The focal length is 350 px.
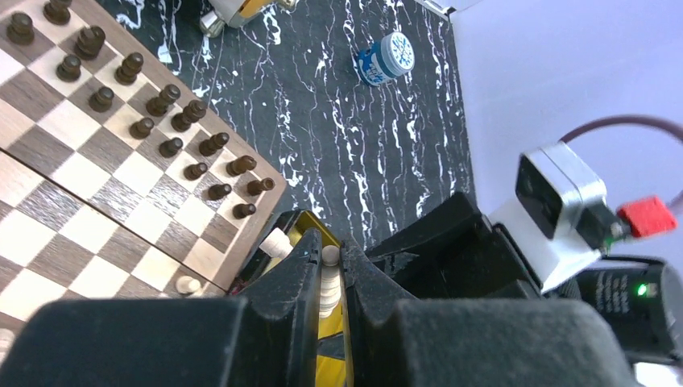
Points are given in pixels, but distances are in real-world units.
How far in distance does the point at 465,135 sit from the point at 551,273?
68.0 cm

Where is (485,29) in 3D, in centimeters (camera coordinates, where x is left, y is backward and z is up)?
(-35.6, -82.0, 39.7)

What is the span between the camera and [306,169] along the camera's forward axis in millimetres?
471

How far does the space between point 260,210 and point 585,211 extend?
0.971ft

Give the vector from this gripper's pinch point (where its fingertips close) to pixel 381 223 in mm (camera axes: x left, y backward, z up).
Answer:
(-77, -415, -26)

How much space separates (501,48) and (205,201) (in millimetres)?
763

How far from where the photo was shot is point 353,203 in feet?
1.72

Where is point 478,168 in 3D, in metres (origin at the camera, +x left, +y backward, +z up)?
(-0.344, -0.837, 0.069)

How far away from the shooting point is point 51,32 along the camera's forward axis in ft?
0.90

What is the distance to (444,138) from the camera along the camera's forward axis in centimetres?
74.4

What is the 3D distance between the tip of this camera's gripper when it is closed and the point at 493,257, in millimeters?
117

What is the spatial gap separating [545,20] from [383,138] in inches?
18.64

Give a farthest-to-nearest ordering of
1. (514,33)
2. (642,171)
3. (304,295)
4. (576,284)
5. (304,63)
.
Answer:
(514,33)
(642,171)
(304,63)
(576,284)
(304,295)

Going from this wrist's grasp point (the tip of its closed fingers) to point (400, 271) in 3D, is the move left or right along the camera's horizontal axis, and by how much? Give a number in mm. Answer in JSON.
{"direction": "right", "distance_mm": 48}

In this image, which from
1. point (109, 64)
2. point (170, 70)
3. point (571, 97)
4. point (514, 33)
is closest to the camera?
point (109, 64)

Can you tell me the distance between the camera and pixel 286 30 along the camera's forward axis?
476mm

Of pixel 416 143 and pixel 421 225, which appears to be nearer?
pixel 421 225

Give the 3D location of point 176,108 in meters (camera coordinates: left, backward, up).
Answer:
(0.153, -0.334, 0.085)

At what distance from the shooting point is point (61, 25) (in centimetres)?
27.8

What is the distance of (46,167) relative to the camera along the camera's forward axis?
0.26 meters

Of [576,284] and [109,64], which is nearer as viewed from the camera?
[576,284]

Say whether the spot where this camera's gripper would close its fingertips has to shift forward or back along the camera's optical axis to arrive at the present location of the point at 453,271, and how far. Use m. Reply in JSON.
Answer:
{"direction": "forward", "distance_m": 0.081}

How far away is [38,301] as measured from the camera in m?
0.25

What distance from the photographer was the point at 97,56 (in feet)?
0.96

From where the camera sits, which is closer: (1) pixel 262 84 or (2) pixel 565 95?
(1) pixel 262 84

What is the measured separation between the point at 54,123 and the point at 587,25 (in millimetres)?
872

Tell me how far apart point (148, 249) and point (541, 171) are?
0.30 metres
